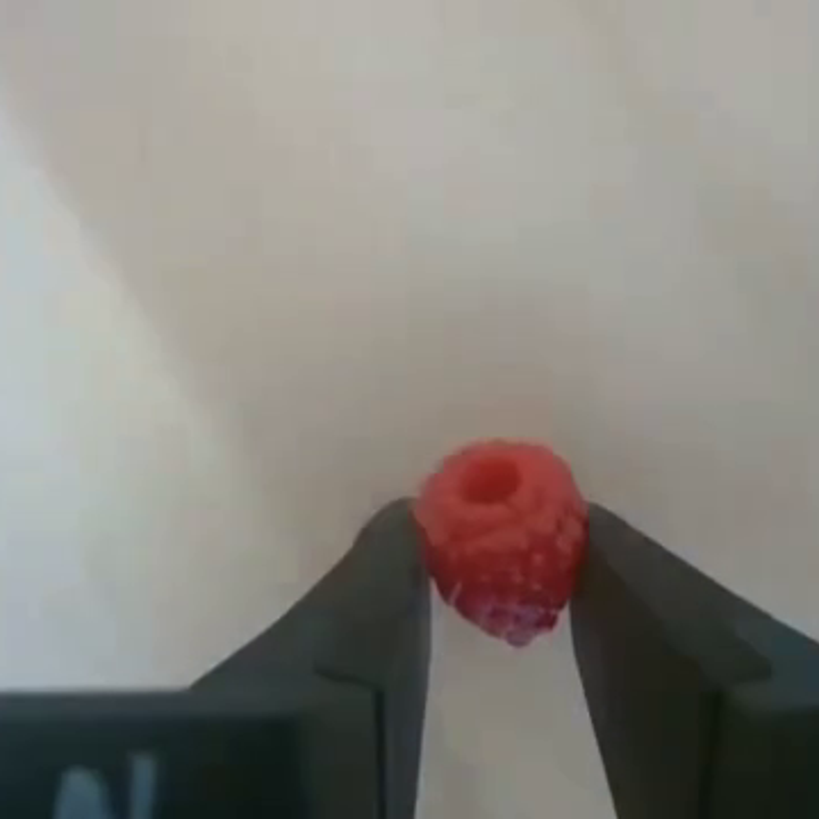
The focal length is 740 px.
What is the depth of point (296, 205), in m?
0.112
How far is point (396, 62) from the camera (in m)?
0.110
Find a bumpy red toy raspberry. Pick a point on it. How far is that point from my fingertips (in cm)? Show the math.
Where the fingertips would meet: at (516, 535), depth ≈ 10.9 cm
Bumpy red toy raspberry: at (501, 503), depth ≈ 9.0 cm
Forward = object depth − fingertip depth = 9.0 − 10.9 = -1.9 cm
Right of the fingertips ≈ -0.4 cm
Down from the fingertips ≈ -0.7 cm
Total distance = √(forward² + right² + down²) = √((-1.9)² + (-0.4)² + (-0.7)²) = 2.1 cm
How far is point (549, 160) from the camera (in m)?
0.111
